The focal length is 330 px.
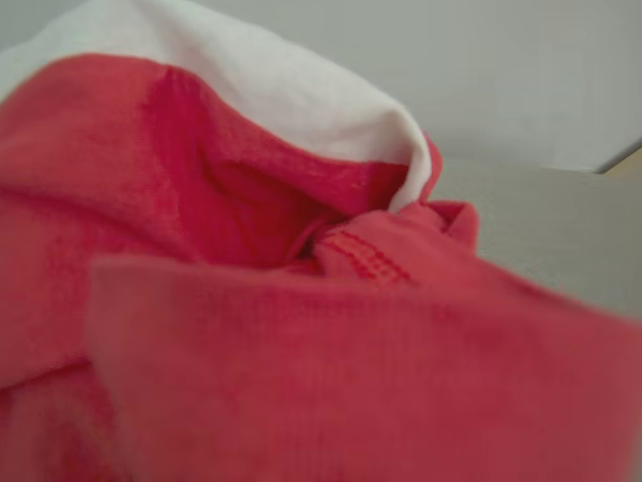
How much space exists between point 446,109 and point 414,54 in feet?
0.396

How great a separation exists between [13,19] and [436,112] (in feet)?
1.713

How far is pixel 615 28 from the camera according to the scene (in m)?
0.487

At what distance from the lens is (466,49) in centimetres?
45.5

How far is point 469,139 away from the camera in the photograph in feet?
1.947

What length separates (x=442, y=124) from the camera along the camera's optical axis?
1.819ft

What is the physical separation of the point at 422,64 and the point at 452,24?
0.052m

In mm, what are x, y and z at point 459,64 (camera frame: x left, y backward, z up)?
(-182, -473, 233)

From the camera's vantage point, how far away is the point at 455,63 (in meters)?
0.469

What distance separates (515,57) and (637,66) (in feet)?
0.789

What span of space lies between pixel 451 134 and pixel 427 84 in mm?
117

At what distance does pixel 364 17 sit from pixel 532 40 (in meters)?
0.246

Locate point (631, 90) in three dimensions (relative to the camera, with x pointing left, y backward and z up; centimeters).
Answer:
(-52.2, -60.4, 25.3)

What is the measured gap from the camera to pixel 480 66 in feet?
1.589

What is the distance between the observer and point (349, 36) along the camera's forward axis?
1.306 ft

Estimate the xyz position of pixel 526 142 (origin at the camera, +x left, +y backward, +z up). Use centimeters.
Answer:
(-37.4, -65.5, 17.8)

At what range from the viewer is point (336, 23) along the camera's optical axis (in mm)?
381

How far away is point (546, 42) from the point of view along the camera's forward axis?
1.575 feet
